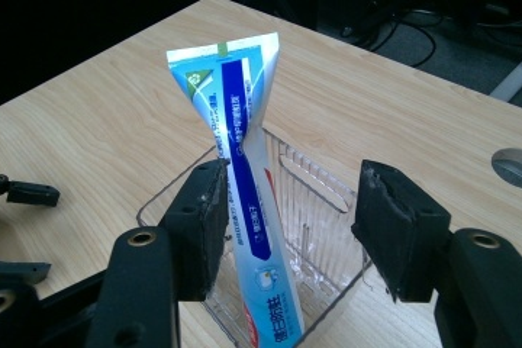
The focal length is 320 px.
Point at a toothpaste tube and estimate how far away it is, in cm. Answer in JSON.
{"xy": [222, 71], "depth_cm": 15.6}
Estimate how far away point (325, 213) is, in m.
0.191
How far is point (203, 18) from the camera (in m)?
0.524
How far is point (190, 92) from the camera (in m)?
0.157
